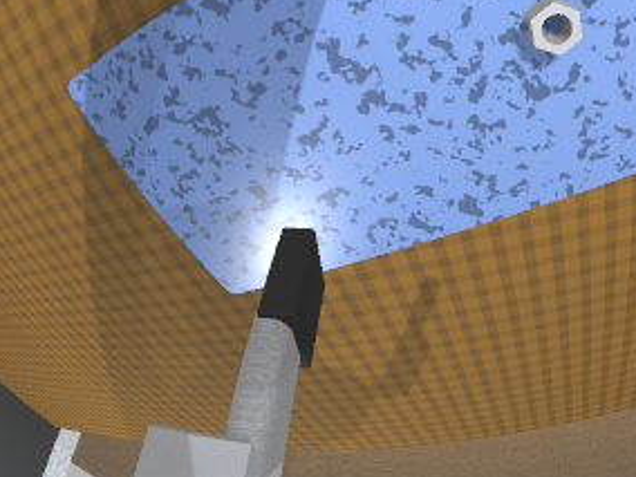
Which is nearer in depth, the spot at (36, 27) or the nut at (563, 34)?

the nut at (563, 34)

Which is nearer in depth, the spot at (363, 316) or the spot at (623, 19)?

the spot at (623, 19)

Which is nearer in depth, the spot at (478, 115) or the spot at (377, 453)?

the spot at (478, 115)

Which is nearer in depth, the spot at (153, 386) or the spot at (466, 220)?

the spot at (466, 220)

